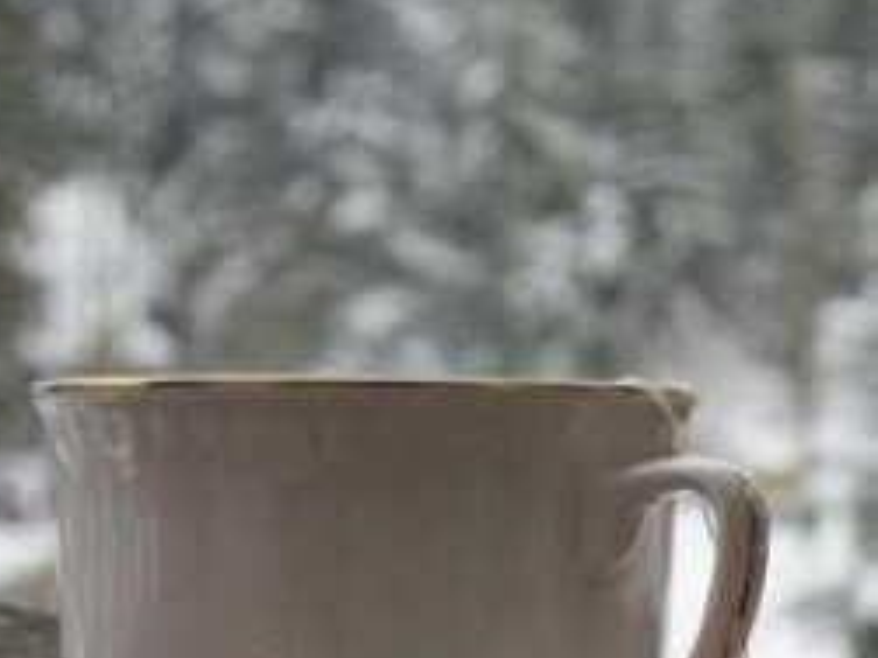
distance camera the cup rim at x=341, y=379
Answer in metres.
0.545 metres
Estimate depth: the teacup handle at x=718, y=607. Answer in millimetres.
560 millimetres
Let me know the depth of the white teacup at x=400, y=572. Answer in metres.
0.540 metres
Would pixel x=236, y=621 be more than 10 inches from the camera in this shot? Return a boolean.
true
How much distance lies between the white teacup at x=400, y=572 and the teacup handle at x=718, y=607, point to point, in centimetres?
5.3 centimetres
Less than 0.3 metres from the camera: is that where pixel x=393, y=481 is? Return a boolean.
false
